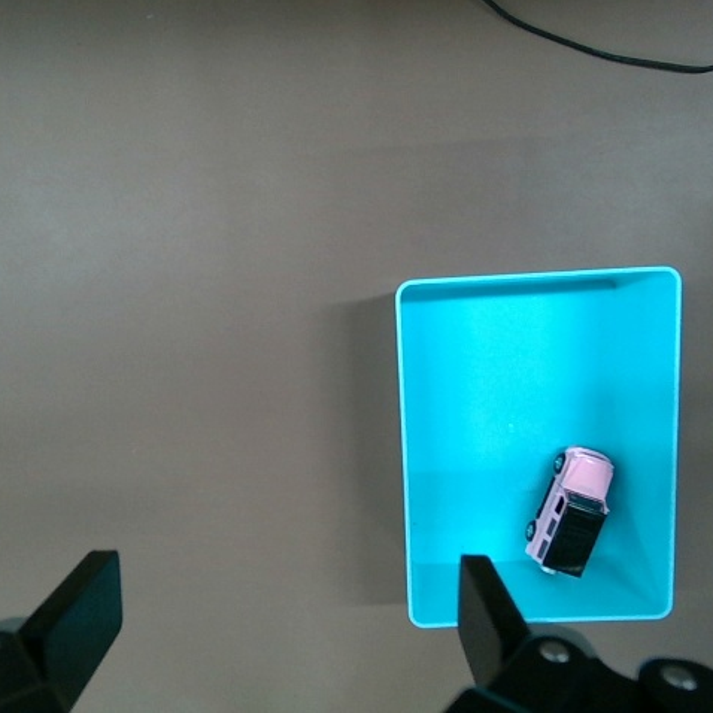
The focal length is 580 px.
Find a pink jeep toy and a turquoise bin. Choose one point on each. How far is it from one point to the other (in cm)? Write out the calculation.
Pink jeep toy: at (563, 530), depth ≈ 52.1 cm
Turquoise bin: at (527, 366), depth ≈ 55.0 cm
Difference in the image plane ≈ 15.0 cm
Depth difference = 55.0 - 52.1 = 2.9 cm
Total distance = sqrt(difference in the image plane^2 + depth difference^2) = sqrt(15.0^2 + 2.9^2) = 15.3 cm
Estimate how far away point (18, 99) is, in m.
0.540
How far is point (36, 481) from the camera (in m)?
0.593
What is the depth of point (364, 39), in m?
0.521
